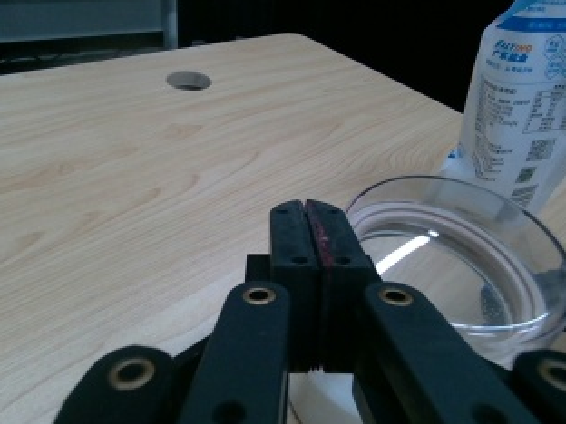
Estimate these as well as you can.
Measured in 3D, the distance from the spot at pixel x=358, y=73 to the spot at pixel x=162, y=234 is 38.2 cm.
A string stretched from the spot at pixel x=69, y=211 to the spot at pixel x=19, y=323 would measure 8.7 cm.
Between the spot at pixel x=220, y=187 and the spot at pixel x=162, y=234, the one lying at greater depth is the spot at pixel x=220, y=187.
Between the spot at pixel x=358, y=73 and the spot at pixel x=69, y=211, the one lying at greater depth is the spot at pixel x=358, y=73.
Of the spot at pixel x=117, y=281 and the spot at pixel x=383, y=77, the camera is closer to the spot at pixel x=117, y=281.
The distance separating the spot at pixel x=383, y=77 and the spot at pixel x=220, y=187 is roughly 33.3 cm.
